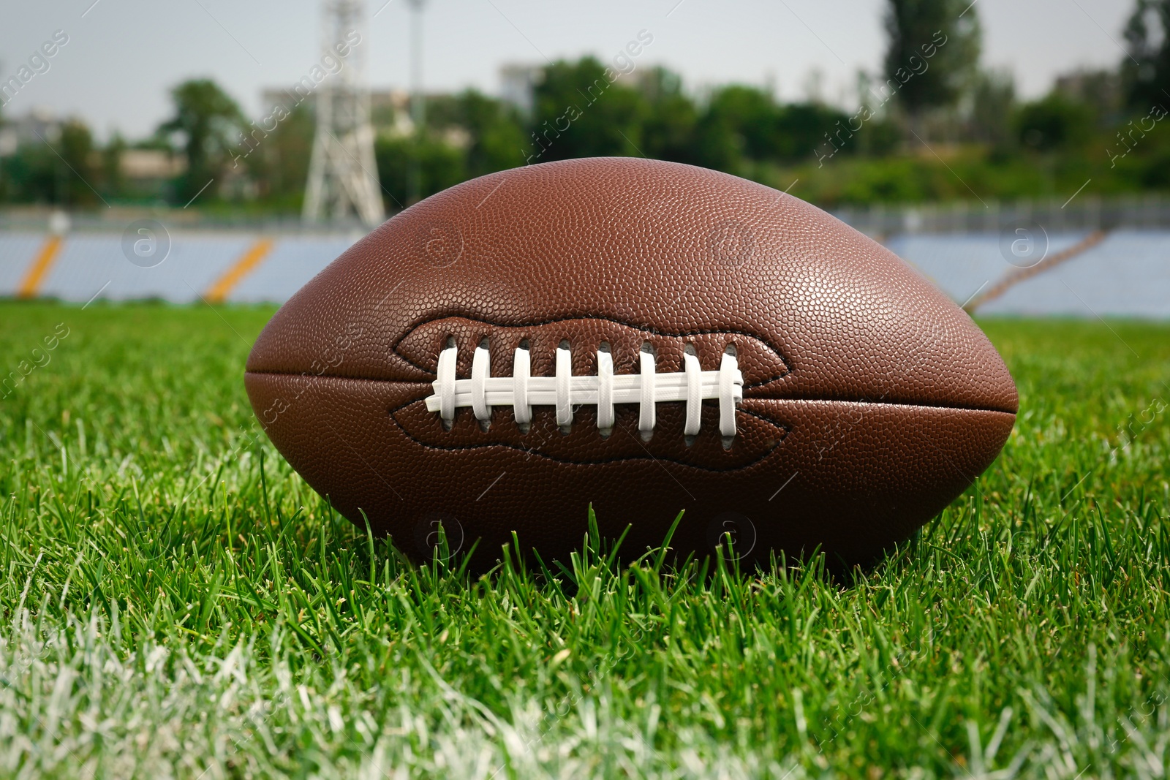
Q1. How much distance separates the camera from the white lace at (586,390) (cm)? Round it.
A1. 48 centimetres.

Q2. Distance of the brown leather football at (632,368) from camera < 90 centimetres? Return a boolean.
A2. True

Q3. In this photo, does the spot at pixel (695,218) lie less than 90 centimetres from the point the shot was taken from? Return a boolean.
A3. True

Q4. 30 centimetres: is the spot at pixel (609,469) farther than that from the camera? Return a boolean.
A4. True

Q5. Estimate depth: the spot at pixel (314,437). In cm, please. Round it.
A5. 53 centimetres.

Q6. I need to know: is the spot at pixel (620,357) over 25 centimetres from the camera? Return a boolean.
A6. True

